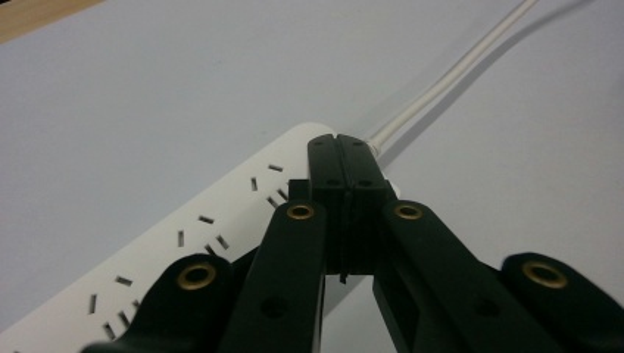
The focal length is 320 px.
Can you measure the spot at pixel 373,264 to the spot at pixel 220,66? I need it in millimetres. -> 216 millimeters
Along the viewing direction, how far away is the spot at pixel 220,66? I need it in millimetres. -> 251 millimeters
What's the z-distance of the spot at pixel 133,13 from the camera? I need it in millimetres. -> 287 millimeters
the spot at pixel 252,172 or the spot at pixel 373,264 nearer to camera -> the spot at pixel 373,264
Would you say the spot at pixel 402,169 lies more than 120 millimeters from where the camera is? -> yes
